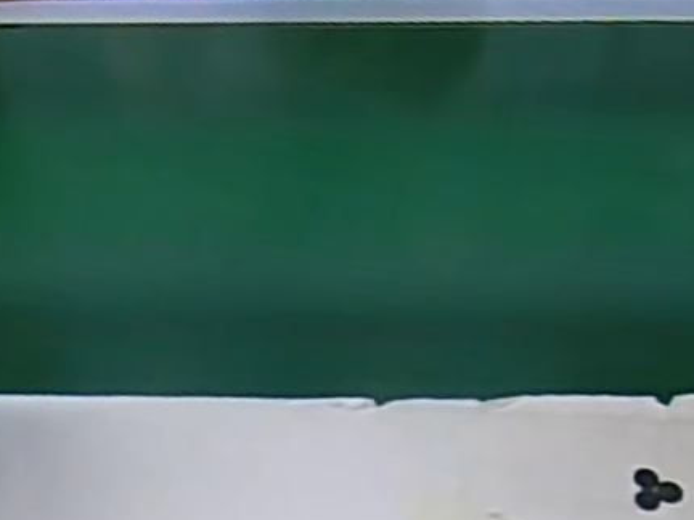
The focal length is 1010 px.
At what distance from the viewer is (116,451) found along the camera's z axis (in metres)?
0.415

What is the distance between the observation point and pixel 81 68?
48.54 inches

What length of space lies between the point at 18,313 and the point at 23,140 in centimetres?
22.4

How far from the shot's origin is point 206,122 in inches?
50.30

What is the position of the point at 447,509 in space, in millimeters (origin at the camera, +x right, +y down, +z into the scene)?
(39, 98, 400)

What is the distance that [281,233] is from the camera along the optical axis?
4.318ft

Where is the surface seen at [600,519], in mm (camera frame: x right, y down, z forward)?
(97, 100, 394)

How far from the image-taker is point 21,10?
779mm

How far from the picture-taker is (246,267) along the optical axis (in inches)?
52.05

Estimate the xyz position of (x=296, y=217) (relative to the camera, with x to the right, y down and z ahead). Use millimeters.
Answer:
(-67, -56, 1309)

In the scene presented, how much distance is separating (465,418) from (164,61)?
92.6cm

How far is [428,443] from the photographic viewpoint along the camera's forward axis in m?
0.419

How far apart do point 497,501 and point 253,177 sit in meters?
0.938

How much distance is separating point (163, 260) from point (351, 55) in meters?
0.361

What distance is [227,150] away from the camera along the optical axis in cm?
128.9

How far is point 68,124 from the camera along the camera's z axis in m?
1.251
